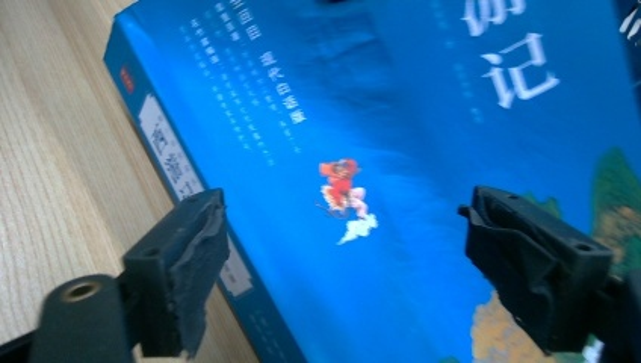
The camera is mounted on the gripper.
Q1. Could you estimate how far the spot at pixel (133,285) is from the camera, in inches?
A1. around 2.4 in

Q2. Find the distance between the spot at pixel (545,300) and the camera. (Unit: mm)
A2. around 63 mm

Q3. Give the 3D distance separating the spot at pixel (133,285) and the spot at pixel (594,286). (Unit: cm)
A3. around 8.6 cm

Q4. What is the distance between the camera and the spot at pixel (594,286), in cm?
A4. around 6.0 cm

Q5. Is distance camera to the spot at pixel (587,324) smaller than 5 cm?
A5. no

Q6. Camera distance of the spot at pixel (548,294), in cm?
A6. around 6.3 cm

